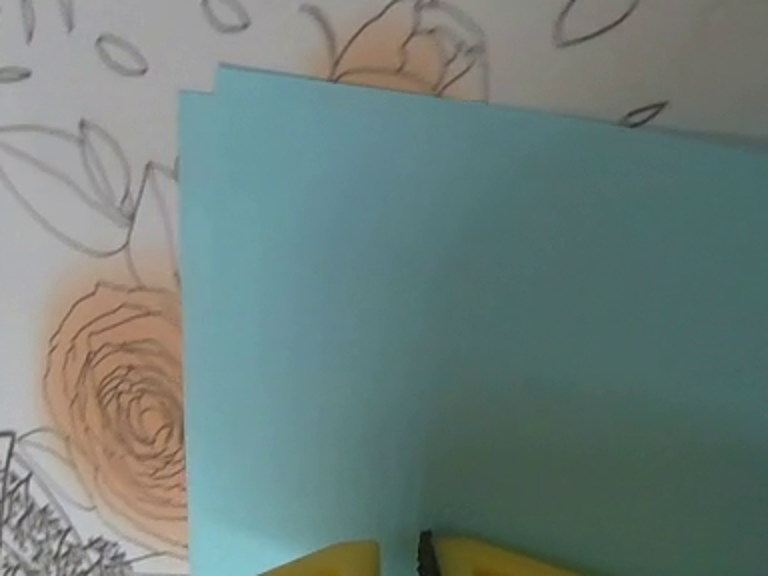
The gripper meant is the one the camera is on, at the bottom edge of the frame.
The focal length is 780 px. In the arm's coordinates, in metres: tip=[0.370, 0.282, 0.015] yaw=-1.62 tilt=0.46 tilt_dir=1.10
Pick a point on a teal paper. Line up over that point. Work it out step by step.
Teal paper: at (721, 381)
Going straight down, the gripper lands at: (410, 566)
Offset right in the picture ≈ 0.033 m
Offset up in the picture ≈ 0.030 m
Picture right, in the arm's axes = (cos(yaw), sin(yaw)) = (cos(-1.62), sin(-1.62)) = (-0.049, -0.999)
Picture up, in the arm's axes = (-sin(yaw), cos(yaw)) = (0.999, -0.049)
Move = offset right · picture right + offset up · picture up = 0.033 · (-0.049, -0.999) + 0.030 · (0.999, -0.049) = (0.028, -0.034) m
Target = tip + move = (0.370, 0.282) + (0.028, -0.034) = (0.398, 0.248) m
Distance to move = √(0.028² + (-0.034)²) = 0.044 m
Lined up to begin with (within 0.02 m)? 0.044 ≥ 0.02, so no
